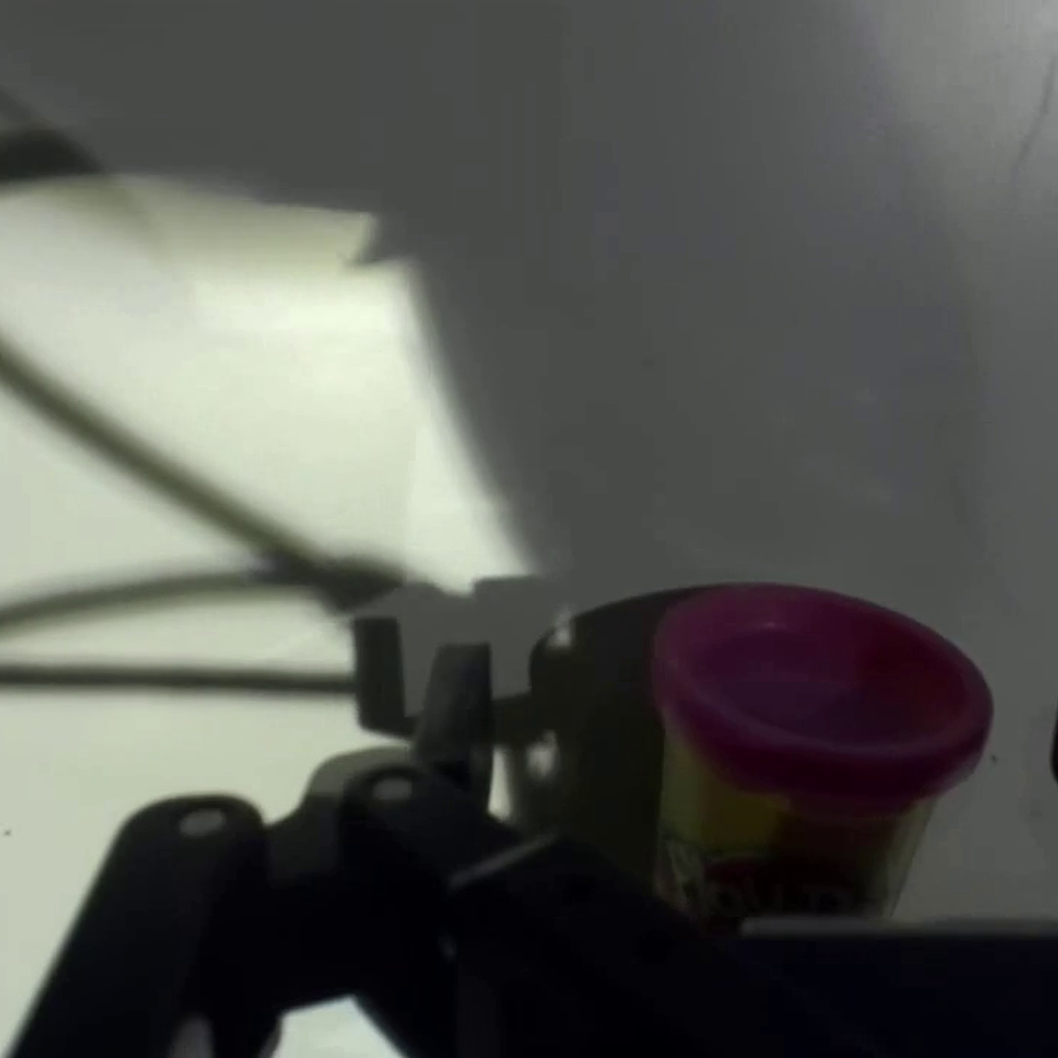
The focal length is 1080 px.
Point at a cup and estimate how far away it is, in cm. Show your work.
Pixel: (823, 703)
Endpoints: (664, 759), (980, 754)
Apparent size = sqrt((980 - 664)^2 + (759 - 754)^2) = 316 px
Real size: about 4.6 cm
Distance from the camera = focal length * real size / apparent size = 1080 * 4.6 / 316 = 15.7 cm
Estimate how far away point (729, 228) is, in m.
0.170
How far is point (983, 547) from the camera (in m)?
0.190
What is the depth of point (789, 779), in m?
0.151
